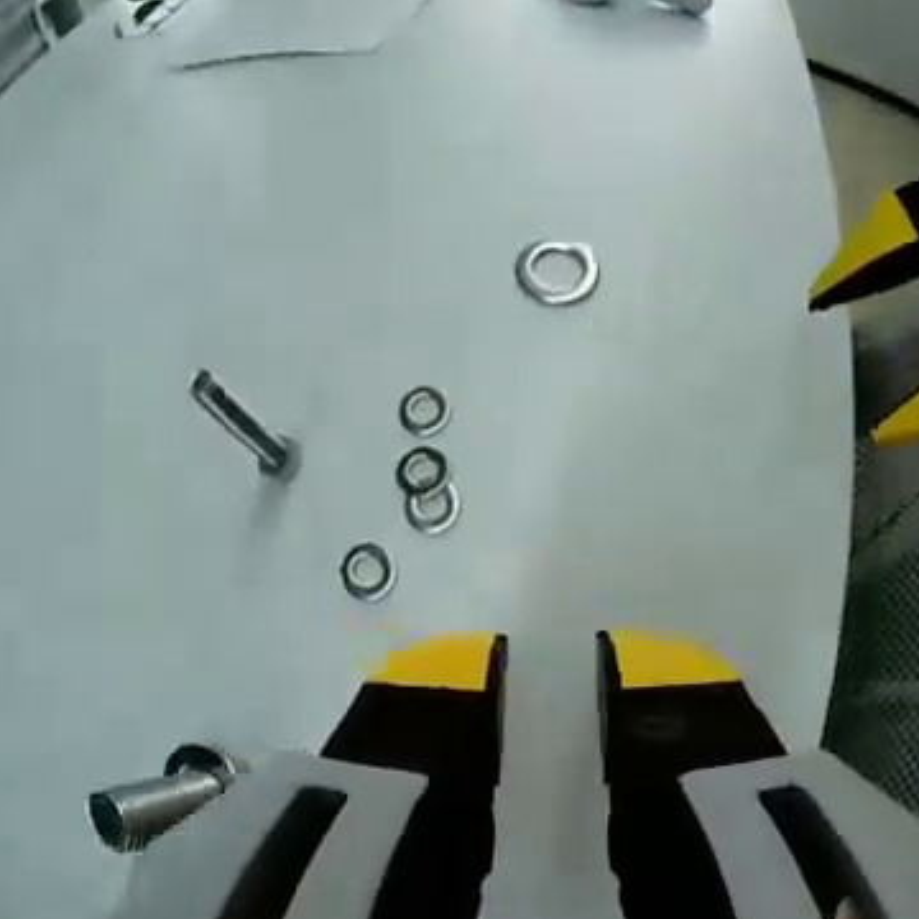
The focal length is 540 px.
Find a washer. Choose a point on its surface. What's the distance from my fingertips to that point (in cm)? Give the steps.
Where the fingertips would meet: pixel (531, 603), depth ~ 12.4 cm
Washer: pixel (575, 251), depth ~ 23.4 cm
Ahead = object depth - fingertip depth = 23.4 - 12.4 = 11.0 cm
Right of the fingertips ~ 1.8 cm
Down from the fingertips ~ -11.4 cm
Distance = sqrt(ahead**2 + right**2 + down**2) = sqrt(11.0**2 + 1.8**2 + (-11.4)**2) = 15.9 cm
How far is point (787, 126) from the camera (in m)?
0.290
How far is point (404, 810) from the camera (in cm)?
5.1
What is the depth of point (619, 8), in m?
0.363
